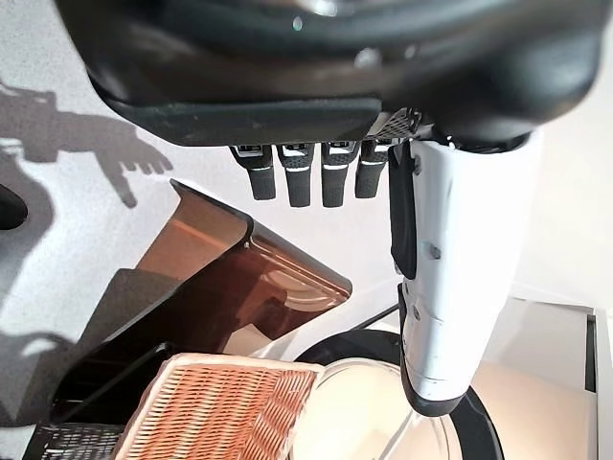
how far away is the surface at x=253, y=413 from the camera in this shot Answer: 47.0 centimetres
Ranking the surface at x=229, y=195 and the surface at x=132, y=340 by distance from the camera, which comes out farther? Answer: the surface at x=229, y=195
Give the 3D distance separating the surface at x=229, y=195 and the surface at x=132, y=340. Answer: 37.3 centimetres
